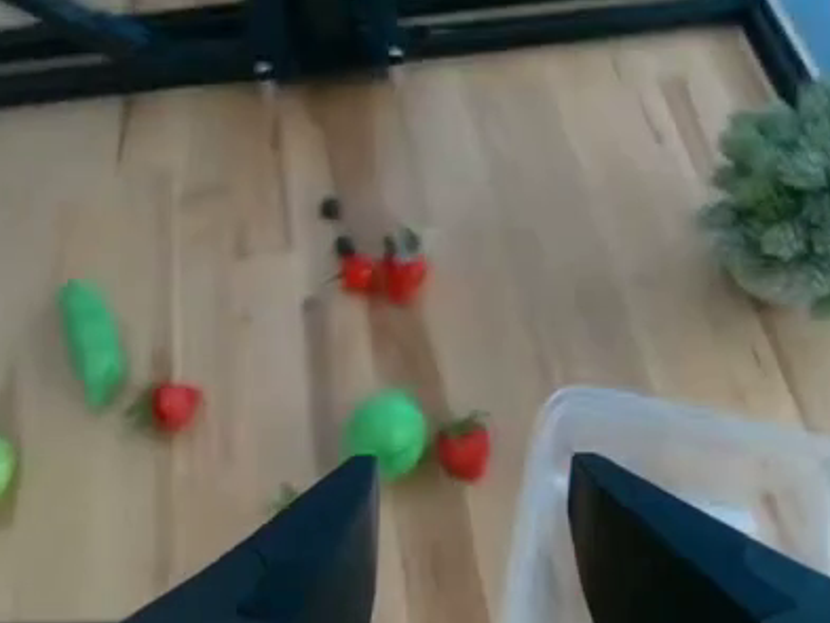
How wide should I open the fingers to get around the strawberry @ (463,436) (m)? It measures about 0.031m.
